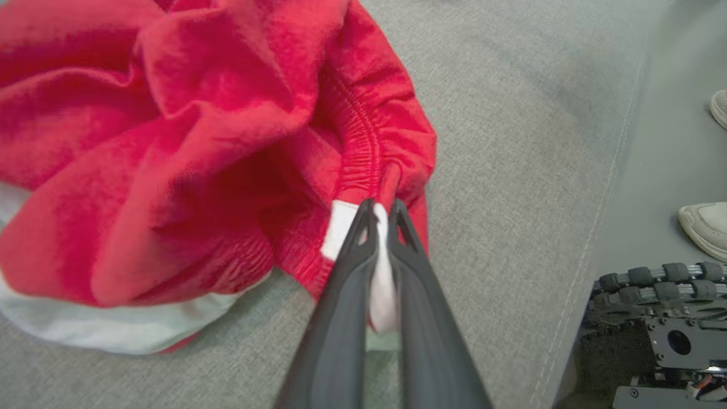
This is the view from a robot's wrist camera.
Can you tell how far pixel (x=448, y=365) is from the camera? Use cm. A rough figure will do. It's about 6 centimetres away.
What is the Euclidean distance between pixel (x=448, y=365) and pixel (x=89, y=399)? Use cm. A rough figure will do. Just about 13 centimetres.
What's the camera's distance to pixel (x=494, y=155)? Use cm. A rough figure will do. That's 17 centimetres.
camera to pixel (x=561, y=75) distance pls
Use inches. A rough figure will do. Close to 9 inches.
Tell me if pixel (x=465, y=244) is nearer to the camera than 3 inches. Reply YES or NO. NO.
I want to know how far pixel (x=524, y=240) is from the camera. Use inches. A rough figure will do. It's roughly 6 inches from the lens.
